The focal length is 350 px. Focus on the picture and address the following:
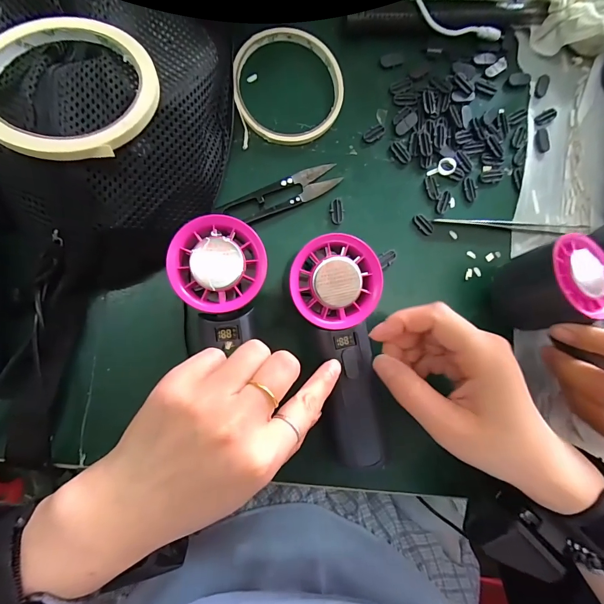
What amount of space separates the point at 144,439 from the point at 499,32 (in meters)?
0.382

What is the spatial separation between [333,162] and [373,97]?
6.3cm

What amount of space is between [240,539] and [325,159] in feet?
1.020

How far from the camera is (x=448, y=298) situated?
27.9cm

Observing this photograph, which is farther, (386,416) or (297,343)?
(297,343)

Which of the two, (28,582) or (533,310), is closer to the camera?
(28,582)

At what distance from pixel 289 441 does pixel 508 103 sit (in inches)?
12.47

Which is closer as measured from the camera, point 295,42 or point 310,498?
point 295,42

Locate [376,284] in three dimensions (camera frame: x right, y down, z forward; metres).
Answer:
(0.047, -0.011, 0.218)

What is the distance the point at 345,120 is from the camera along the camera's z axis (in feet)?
0.897

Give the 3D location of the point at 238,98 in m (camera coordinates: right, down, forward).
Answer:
(-0.047, -0.153, 0.262)

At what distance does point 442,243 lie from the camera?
0.279 metres

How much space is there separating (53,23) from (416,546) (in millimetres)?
488

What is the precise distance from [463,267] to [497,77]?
6.38 inches

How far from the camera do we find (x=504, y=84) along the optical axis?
29.0 cm

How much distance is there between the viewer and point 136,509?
16.0 cm

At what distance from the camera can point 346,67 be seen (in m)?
0.273

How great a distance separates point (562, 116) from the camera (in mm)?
292

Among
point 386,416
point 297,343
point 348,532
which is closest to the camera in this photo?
point 386,416

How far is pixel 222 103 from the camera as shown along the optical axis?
0.253 meters

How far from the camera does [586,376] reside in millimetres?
224

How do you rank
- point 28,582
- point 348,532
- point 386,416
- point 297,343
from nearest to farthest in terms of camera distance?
point 28,582
point 386,416
point 297,343
point 348,532

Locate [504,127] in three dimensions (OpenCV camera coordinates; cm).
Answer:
(16.7, -14.4, 28.6)
